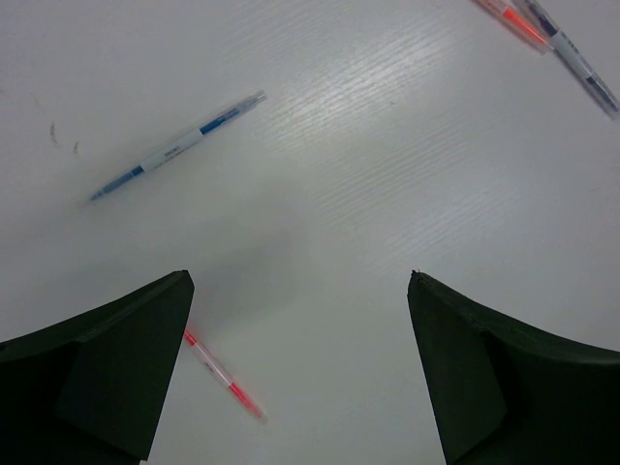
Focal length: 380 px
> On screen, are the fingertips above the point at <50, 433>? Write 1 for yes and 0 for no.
1.
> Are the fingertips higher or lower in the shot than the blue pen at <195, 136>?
Lower.
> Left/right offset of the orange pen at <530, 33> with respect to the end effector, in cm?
Right by 18.1 cm.
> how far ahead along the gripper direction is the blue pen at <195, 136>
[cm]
14.8 cm.
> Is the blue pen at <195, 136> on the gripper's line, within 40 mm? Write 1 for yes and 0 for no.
0
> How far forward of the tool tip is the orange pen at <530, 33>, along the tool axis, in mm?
230 mm.
